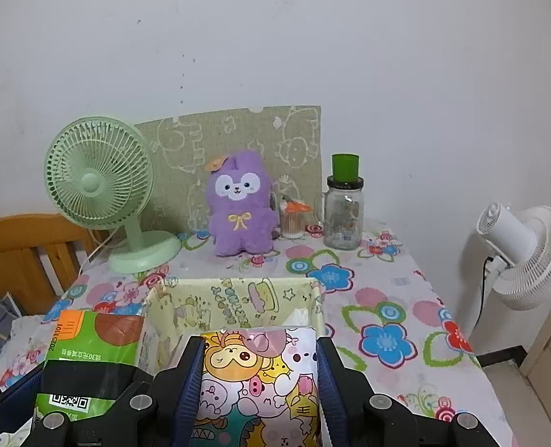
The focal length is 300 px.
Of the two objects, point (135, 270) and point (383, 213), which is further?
point (383, 213)

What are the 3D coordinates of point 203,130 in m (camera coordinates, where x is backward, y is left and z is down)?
(-0.647, 0.160, -0.215)

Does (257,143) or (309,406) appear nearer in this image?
(309,406)

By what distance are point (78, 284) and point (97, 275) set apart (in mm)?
50

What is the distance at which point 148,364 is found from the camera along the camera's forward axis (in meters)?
0.121

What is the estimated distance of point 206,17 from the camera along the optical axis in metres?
0.540

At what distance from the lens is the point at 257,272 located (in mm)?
542

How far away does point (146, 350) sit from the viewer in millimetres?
124

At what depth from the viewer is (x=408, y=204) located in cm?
72.2

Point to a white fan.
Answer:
(525, 253)

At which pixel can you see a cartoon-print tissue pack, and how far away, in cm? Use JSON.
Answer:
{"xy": [257, 403], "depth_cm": 9.2}

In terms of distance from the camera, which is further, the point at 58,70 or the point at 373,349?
the point at 58,70

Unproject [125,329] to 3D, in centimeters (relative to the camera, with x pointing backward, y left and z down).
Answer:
(-12.0, 7.0, 4.8)

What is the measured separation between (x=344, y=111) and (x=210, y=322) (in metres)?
0.531

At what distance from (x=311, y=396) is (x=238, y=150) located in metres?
0.628

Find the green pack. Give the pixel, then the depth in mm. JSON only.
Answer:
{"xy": [87, 364], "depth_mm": 103}

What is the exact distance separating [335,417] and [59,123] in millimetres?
849

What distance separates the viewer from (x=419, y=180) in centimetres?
69.7

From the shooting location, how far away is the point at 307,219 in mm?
658

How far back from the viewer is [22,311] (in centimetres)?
76.0
